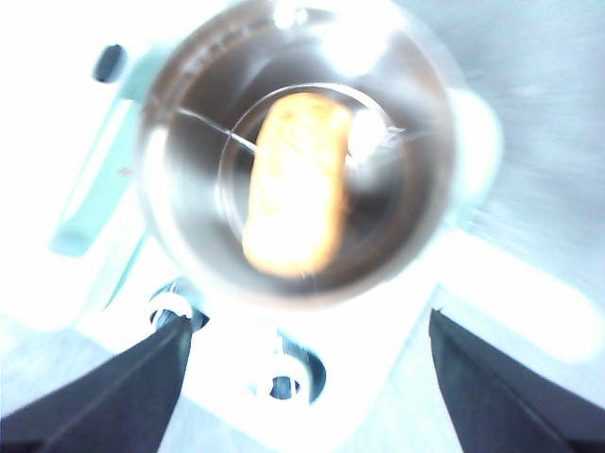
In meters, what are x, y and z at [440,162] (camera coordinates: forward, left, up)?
(0.191, -0.058, 0.028)

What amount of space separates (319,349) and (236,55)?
0.610 ft

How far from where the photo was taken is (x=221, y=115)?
23.3cm

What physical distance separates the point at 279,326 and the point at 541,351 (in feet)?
0.632

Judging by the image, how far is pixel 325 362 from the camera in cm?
28.1

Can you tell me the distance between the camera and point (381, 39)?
0.602 ft

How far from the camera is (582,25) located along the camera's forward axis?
30.9 centimetres

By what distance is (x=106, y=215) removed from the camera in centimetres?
26.9

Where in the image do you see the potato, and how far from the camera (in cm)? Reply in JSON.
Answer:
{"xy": [295, 180], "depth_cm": 20.1}

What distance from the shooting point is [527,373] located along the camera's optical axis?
0.087 meters

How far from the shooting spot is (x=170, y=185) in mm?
223

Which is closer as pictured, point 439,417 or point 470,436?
point 470,436

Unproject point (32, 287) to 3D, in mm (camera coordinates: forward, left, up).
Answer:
(281, 182, -41)

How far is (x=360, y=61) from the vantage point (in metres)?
0.191

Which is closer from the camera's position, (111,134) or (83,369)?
(111,134)

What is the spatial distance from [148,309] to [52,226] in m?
0.077

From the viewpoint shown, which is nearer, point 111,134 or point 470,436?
point 470,436

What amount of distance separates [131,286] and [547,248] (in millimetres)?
301
